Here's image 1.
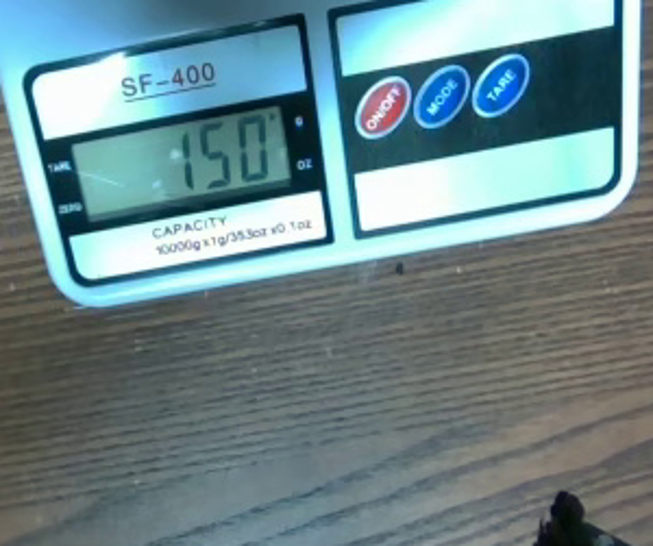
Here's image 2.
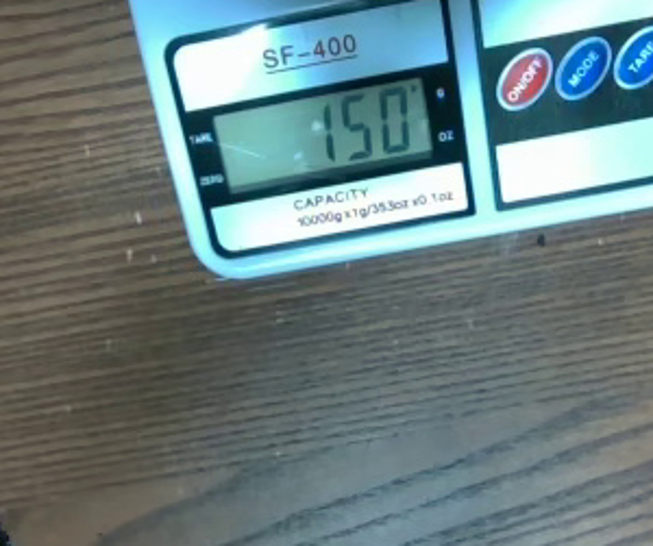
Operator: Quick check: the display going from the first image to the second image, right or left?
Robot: right
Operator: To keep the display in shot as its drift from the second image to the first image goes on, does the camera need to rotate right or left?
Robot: left
